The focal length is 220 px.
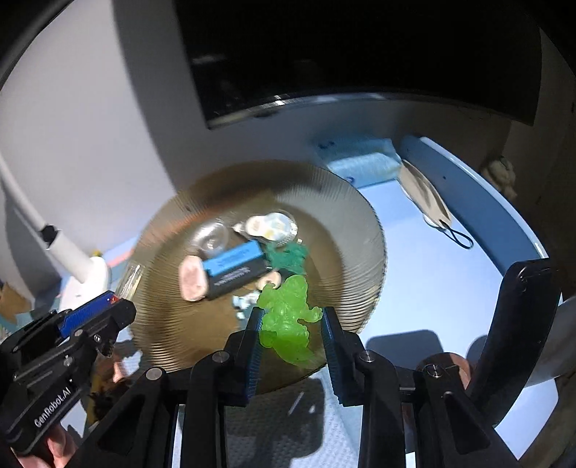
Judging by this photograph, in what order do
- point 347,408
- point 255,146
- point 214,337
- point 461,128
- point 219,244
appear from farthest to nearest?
1. point 461,128
2. point 255,146
3. point 219,244
4. point 214,337
5. point 347,408

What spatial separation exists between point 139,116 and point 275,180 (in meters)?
0.222

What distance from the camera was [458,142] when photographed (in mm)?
469

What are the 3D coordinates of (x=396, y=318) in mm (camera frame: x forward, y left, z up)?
(215, -119, -91)

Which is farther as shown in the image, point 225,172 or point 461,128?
point 461,128

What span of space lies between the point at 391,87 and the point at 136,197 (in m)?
0.410

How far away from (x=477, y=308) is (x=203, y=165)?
17.48 inches

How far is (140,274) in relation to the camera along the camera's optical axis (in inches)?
8.69

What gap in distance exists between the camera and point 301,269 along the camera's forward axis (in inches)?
9.97

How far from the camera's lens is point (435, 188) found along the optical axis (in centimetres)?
33.1

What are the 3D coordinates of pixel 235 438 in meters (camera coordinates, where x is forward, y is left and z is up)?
(0.146, 0.052, -0.195)

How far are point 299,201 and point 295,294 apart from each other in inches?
7.31

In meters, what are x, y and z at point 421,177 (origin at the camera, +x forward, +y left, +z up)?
(0.332, -0.228, 0.102)

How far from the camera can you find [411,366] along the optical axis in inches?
6.92

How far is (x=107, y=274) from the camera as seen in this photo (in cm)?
28.6

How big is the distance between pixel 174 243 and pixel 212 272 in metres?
0.073

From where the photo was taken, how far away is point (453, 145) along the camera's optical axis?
1.548ft

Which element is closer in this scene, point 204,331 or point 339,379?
point 339,379

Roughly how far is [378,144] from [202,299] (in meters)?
0.344

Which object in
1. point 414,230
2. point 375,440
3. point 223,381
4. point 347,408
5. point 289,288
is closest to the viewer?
point 375,440

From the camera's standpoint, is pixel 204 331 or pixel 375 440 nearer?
pixel 375 440

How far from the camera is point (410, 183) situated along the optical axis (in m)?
0.346

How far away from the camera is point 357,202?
0.229 meters
